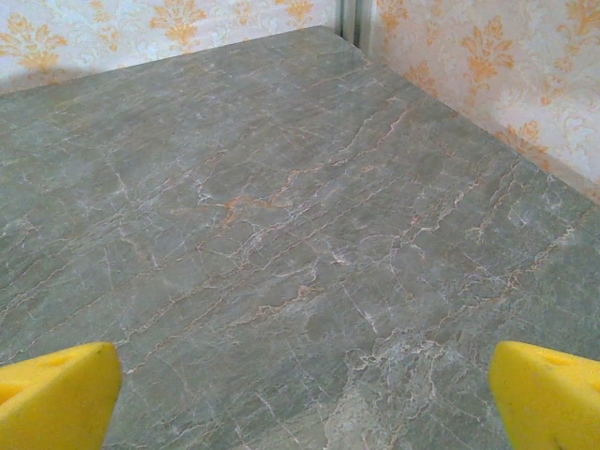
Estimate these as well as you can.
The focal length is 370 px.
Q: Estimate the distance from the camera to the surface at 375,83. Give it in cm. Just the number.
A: 35.1
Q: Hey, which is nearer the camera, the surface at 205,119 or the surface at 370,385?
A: surface at 370,385
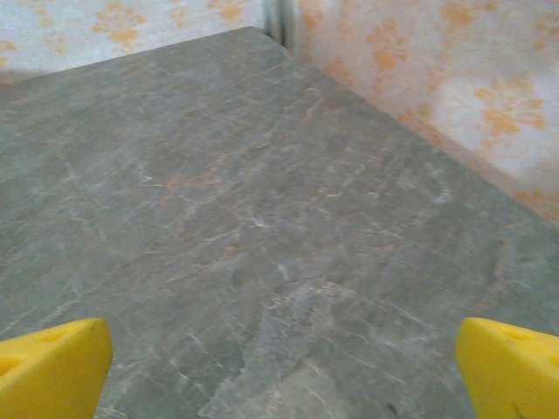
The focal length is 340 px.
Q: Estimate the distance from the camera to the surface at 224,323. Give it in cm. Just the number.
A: 18.5
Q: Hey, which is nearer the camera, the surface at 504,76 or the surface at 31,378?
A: surface at 31,378
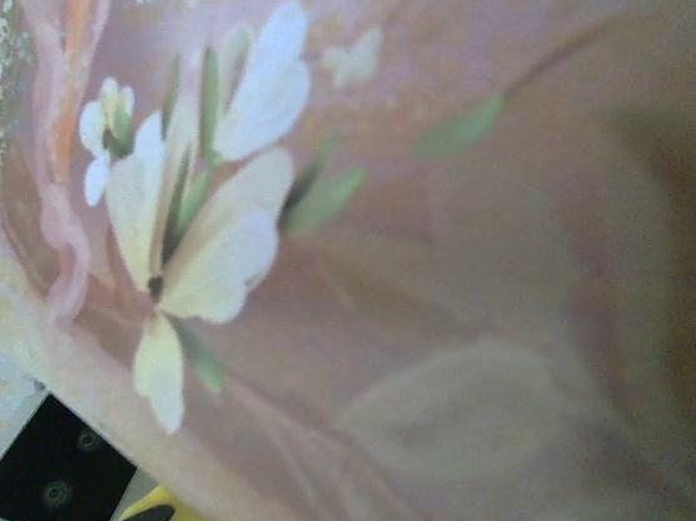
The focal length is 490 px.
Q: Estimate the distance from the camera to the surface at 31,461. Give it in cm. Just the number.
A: 15.0
